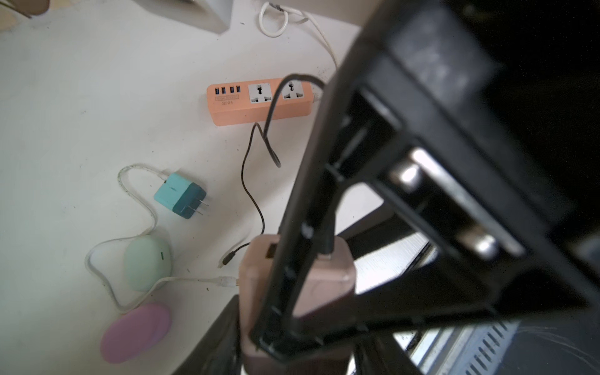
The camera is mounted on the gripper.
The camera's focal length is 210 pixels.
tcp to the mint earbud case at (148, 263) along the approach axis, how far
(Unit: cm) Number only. 11.0
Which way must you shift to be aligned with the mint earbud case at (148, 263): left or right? left
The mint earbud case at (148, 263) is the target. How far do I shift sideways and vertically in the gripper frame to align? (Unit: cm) left: 16.8; down: 8.9
